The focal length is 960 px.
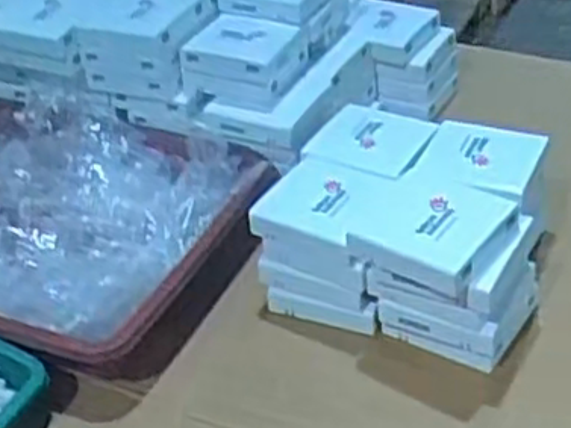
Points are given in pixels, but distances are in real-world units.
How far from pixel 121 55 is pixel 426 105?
285 millimetres

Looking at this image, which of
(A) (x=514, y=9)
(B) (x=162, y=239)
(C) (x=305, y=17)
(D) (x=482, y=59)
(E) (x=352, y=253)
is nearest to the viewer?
(E) (x=352, y=253)

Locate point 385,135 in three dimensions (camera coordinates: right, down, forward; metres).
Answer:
(0.077, -0.061, 0.741)

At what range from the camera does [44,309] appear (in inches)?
27.96

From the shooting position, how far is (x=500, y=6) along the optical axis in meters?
2.45

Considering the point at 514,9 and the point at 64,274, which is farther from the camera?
the point at 514,9

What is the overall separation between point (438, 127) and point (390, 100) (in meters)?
0.13

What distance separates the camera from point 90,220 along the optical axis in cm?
77.6

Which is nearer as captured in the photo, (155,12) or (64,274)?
(64,274)

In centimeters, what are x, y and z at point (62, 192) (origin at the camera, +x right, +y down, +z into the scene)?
(-18.7, -1.8, 80.5)

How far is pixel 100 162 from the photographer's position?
0.81 meters

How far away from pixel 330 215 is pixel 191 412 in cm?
16.2

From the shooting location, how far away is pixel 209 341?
0.69m

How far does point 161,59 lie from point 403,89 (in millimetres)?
227

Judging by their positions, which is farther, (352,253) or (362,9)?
(362,9)

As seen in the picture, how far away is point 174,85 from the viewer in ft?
2.64

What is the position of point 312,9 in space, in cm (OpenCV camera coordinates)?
(2.4, -17.7, 82.7)

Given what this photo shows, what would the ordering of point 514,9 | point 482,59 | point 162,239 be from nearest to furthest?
1. point 162,239
2. point 482,59
3. point 514,9

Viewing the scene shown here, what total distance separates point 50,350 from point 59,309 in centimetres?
4.8

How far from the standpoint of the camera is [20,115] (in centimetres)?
87.2

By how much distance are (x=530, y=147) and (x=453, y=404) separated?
0.668ft

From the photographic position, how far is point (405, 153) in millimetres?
715

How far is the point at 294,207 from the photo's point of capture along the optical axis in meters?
0.68
